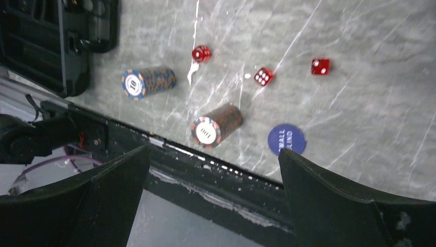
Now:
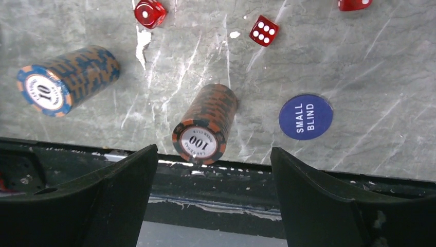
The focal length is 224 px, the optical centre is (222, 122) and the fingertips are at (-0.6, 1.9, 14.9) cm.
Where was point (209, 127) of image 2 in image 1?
[214, 124]
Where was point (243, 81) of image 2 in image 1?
[248, 106]
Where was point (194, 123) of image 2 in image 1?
[206, 119]
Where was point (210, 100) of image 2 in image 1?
[221, 111]
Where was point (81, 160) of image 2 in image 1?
[133, 138]
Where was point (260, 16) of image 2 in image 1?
[262, 67]
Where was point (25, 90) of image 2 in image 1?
[124, 82]
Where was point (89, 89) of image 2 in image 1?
[155, 89]
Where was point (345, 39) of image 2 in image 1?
[316, 92]
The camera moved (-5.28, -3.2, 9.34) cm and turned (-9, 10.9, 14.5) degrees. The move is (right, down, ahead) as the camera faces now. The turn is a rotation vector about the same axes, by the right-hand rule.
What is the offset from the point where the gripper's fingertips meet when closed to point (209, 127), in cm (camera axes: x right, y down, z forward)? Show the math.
In image 1: (214, 124)
Lens distortion: small
With the camera's turn undone = (214, 124) rotated by (9, -10.9, -14.5) degrees = (167, 96)
Parallax in x = 167 - 209 = -42 px
Pixels from centre = 167 - 222 = -55 px
Depth = (focal length * move right - pixels from centre * move ahead) / parallax = (224 * (-5.28) - (-55) * 9.34) / (-42) = (-1182.72 - (-513.7)) / (-42) = -669.02 / (-42) = 15.9 cm
Right of the camera = (x - centre x) * depth / focal length = (209 - 222) * 15.9 / 224 = -0.9 cm
Down from the camera = (y - centre y) * depth / focal length = (127 - 122) * 15.9 / 224 = 0.4 cm
From the fingertips = (right, down, depth) - fingertips = (-0.9, 0.4, 15.9) - (-0.6, 1.9, 14.9) = (-0.3, -1.5, 1.0) cm
Between the fingers? no
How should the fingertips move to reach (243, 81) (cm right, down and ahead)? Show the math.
In image 1: (248, 106)
Lens distortion: small
With the camera's turn undone = (248, 106) rotated by (9, -10.9, -14.5) degrees = (196, 70)
Parallax in x = 196 - 243 = -47 px
Pixels from centre = 196 - 222 = -26 px
Depth = (focal length * move right - pixels from centre * move ahead) / parallax = (224 * (-5.28) - (-26) * 9.34) / (-47) = (-1182.72 - (-242.84)) / (-47) = -939.88 / (-47) = 20.0 cm
Right of the camera = (x - centre x) * depth / focal length = (243 - 222) * 20.0 / 224 = 1.9 cm
Down from the camera = (y - centre y) * depth / focal length = (81 - 122) * 20.0 / 224 = -3.7 cm
From the fingertips = (right, down, depth) - fingertips = (1.9, -3.7, 20.0) - (-0.6, 1.9, 14.9) = (2.5, -5.6, 5.1) cm
Between the fingers? no
